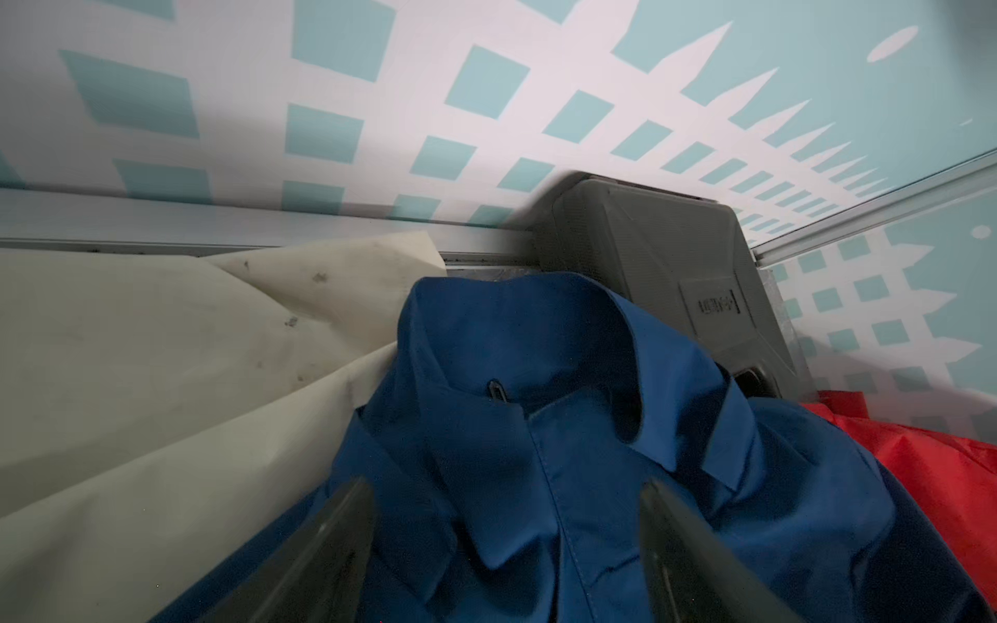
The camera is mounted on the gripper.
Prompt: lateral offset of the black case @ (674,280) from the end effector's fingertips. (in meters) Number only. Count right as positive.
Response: 0.122

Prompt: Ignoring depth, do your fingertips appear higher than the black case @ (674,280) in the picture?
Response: no

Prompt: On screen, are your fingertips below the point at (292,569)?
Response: no

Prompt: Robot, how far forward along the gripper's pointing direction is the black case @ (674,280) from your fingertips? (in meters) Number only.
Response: 0.165

